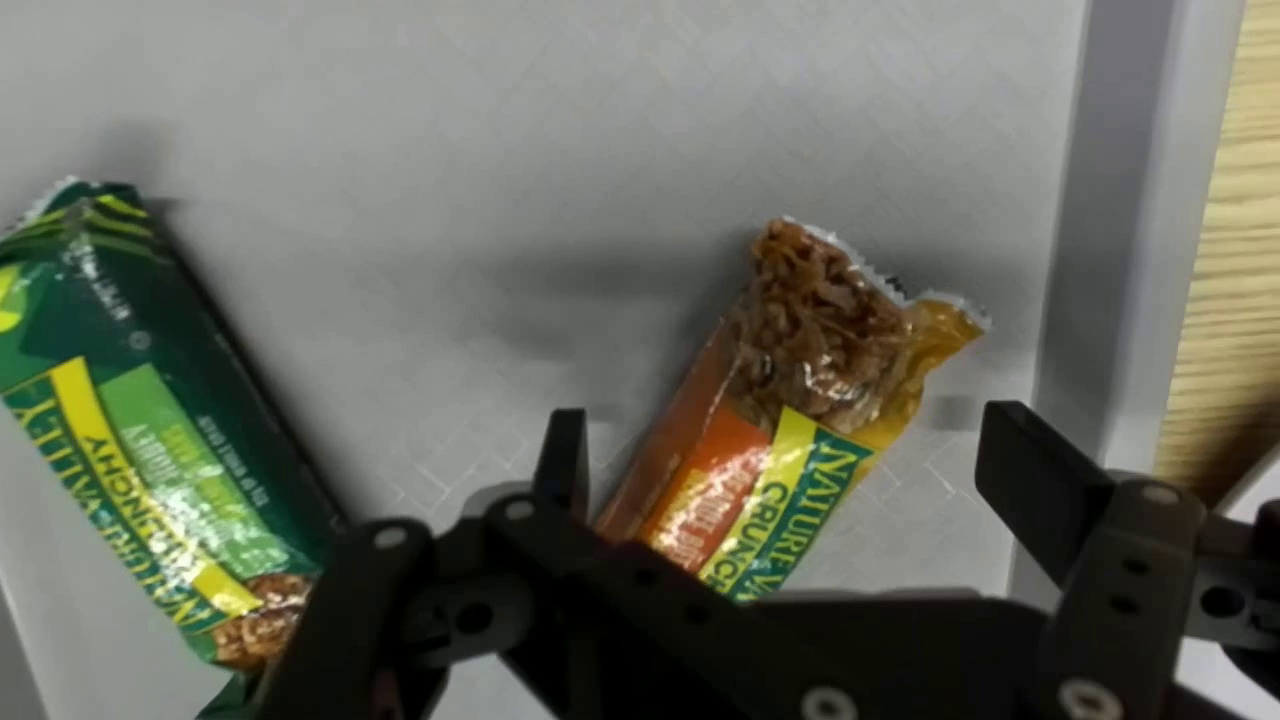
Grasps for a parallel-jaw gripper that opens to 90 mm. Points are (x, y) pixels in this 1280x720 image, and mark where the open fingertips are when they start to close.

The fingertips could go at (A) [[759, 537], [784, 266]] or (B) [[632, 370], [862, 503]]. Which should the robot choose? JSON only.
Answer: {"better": "B", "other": "too_narrow"}

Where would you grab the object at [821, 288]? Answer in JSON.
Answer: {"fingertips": [[640, 347], [896, 470]]}

